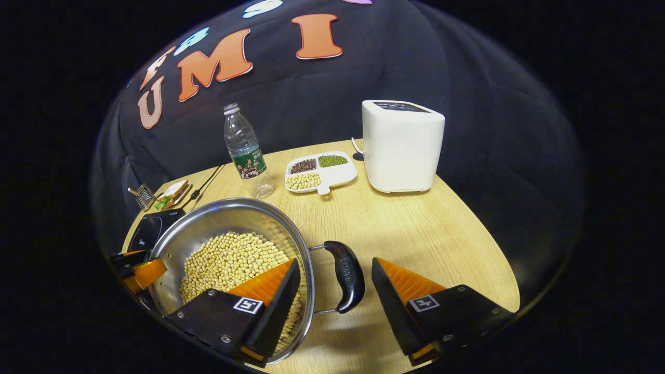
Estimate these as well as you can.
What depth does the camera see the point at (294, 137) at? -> ~0.585 meters.
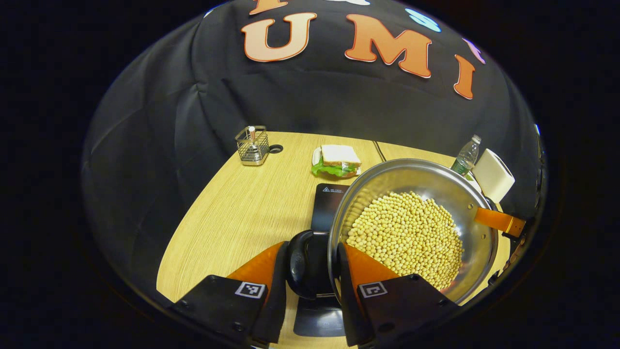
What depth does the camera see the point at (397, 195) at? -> ~0.224 meters.
